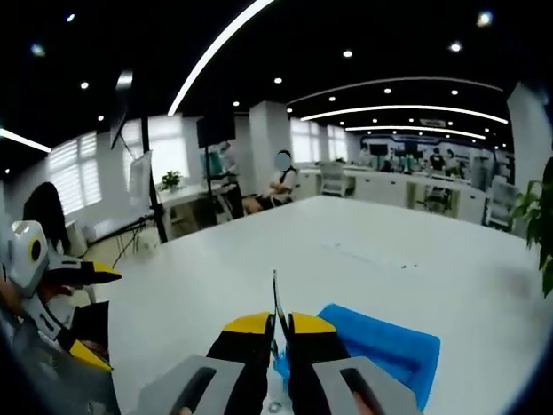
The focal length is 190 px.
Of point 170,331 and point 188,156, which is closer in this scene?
point 170,331

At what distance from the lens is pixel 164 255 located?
51.8 cm

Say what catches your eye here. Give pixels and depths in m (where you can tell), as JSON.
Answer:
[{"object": "container", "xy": [382, 346], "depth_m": 0.165}, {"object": "tweezers", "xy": [276, 300]}]

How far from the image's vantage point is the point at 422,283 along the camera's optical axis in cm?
27.8

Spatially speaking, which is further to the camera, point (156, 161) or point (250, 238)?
point (156, 161)

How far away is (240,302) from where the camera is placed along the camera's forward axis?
31.1 centimetres

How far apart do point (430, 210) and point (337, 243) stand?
399.3 cm

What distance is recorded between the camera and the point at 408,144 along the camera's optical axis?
14.310 feet

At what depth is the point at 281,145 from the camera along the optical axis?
427.6cm

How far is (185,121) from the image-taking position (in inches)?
149.60

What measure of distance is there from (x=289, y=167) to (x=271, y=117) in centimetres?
219.6

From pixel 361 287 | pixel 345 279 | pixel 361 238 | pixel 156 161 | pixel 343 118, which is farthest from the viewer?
pixel 343 118

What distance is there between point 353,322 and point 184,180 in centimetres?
454.6

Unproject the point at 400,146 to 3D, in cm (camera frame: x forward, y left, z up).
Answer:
(456.2, -371.9, 193.2)

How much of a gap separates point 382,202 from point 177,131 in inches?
173.30

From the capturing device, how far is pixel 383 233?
0.544m

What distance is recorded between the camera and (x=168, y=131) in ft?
11.811

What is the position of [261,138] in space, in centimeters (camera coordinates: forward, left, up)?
(411.1, 34.6, 159.6)
